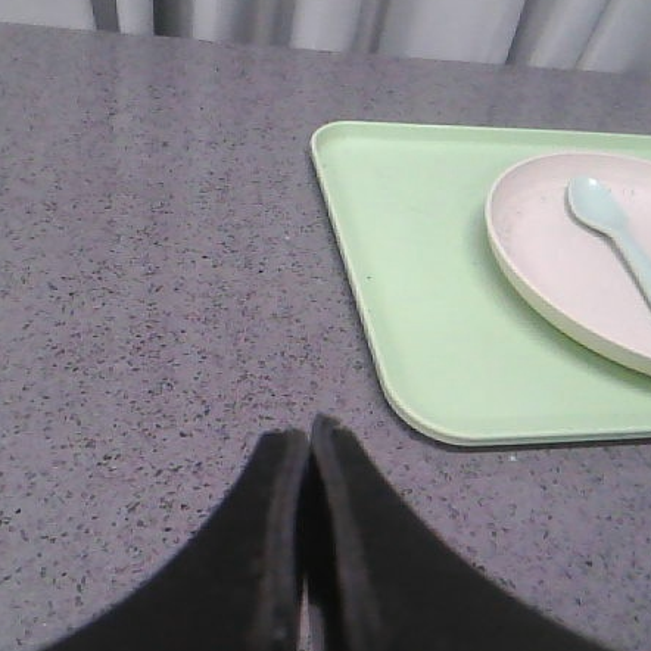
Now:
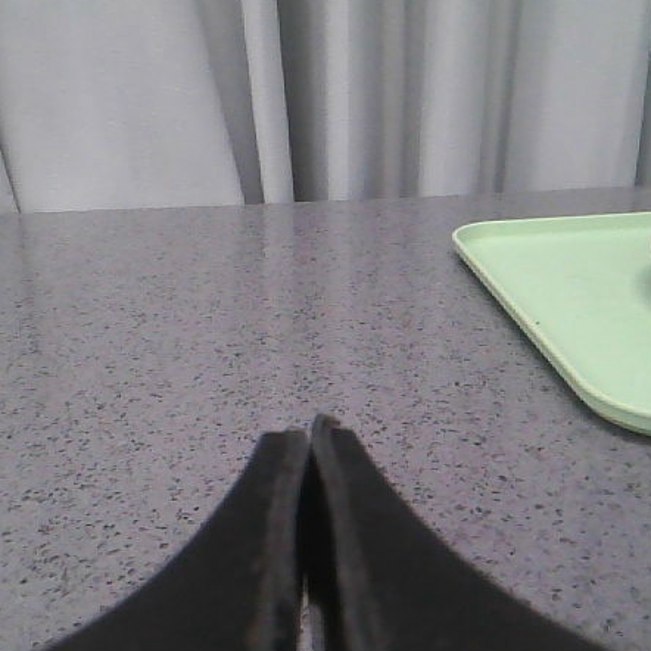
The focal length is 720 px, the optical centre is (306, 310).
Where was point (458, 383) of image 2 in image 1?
[284, 353]
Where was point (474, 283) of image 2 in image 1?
[323, 206]
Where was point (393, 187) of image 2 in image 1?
[265, 30]
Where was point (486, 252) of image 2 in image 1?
[341, 162]
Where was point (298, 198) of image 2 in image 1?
[158, 27]
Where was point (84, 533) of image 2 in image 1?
out of view
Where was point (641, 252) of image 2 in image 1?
[481, 183]
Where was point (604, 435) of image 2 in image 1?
[395, 430]
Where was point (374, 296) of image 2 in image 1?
[222, 215]
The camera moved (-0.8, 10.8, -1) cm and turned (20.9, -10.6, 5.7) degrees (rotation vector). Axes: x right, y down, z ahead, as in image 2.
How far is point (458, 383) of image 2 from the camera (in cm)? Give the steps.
Same point in image 1: (284, 353)
Lens distortion: small
Without the rotation = (284, 353) rotated by (-20.9, 10.6, -5.7) degrees = (443, 633)
Parallax in y = 633 - 383 = 250 px
Pixels from centre = 633 - 310 = 323 px
Depth = (focal length × move down - pixels from centre × move ahead) / parallax = (720 × 10.8 - 323 × (-1)) / 250 = (7776 - (-323)) / 250 = 8099 / 250 = 32.4 cm
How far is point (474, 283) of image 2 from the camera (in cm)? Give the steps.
Same point in image 1: (323, 206)
Lens distortion: small
Without the rotation = (323, 206) rotated by (-20.9, 10.6, -5.7) degrees = (464, 465)
Parallax in y = 465 - 283 = 182 px
Pixels from centre = 465 - 310 = 155 px
Depth = (focal length × move down - pixels from centre × move ahead) / parallax = (720 × 10.8 - 155 × (-1)) / 182 = (7776 - (-155)) / 182 = 7931 / 182 = 43.6 cm
